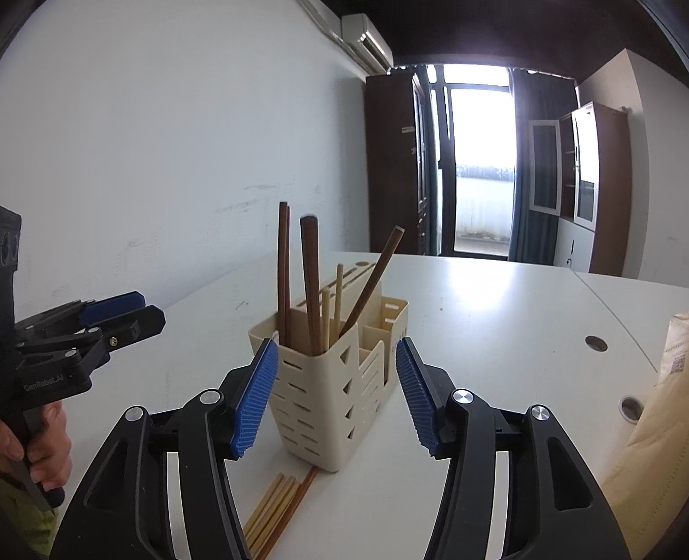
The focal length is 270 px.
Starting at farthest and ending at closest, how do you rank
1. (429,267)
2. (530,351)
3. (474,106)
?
(474,106), (429,267), (530,351)

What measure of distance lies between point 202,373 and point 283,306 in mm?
284

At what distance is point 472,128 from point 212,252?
9.557ft

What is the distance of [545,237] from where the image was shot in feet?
7.45

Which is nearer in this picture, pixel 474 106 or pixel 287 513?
pixel 287 513

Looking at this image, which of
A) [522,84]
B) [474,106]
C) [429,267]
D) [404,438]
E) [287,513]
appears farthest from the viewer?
[474,106]

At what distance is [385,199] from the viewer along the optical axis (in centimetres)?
214.3

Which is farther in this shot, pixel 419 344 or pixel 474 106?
pixel 474 106

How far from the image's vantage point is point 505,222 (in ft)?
8.74

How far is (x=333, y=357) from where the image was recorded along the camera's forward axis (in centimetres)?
18.5

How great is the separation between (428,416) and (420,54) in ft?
10.52

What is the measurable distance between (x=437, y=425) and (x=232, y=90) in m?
1.12

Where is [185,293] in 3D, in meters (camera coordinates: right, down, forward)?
(-0.498, 0.043, 0.748)

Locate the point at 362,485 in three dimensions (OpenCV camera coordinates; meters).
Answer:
(0.020, 0.210, 0.220)

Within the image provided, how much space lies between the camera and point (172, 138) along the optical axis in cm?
61.1

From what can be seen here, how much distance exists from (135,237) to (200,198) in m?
0.26

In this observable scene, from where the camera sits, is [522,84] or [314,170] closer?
[314,170]

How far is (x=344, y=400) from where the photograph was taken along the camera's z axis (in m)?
0.21

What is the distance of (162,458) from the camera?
2.27 inches

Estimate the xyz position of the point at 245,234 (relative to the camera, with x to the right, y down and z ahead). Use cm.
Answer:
(-37.7, -17.5, 98.4)

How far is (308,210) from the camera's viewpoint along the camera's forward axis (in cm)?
138.9

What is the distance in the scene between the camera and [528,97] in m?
1.83

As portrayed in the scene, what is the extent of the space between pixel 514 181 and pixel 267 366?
10.116ft
